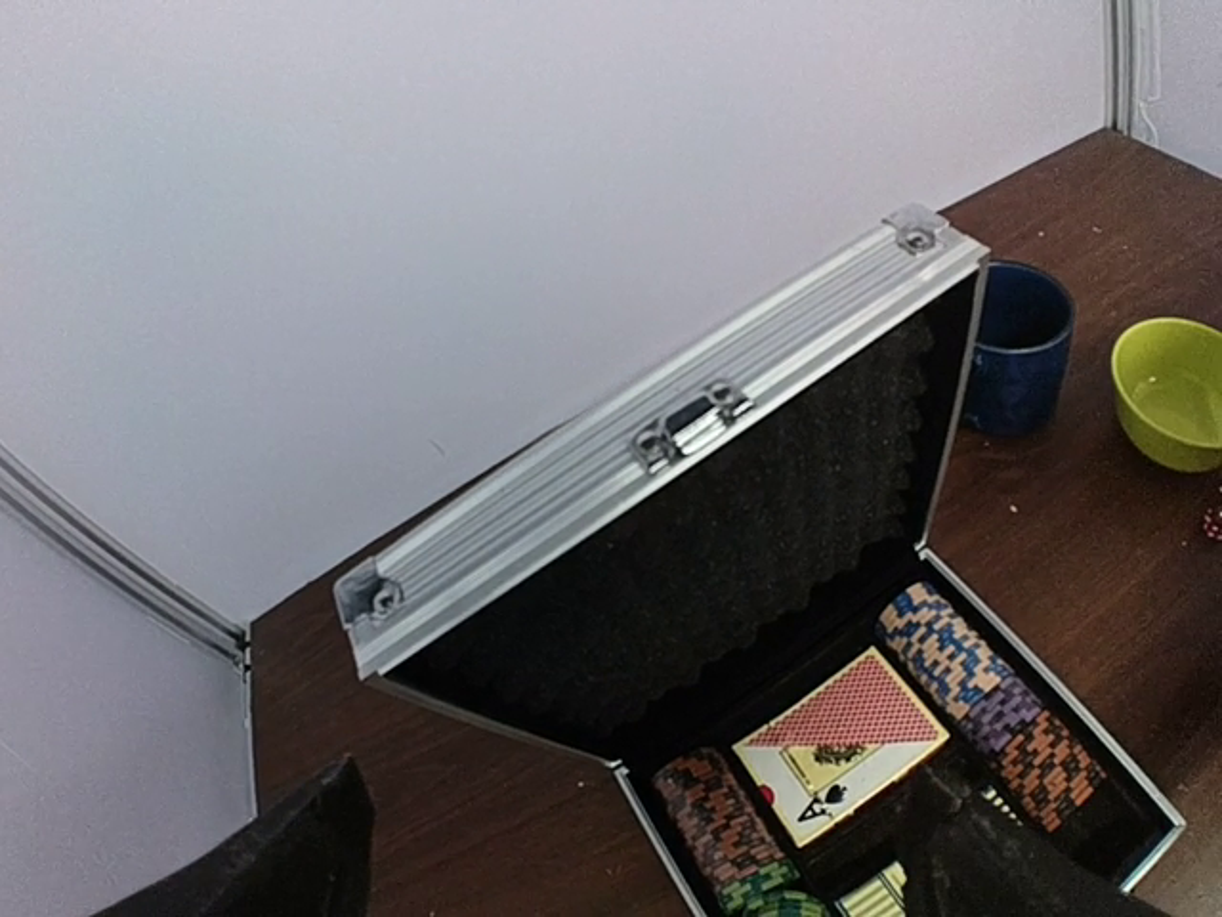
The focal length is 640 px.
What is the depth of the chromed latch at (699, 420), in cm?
15.2
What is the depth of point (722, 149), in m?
0.454
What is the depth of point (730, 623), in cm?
28.8
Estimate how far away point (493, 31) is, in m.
0.343
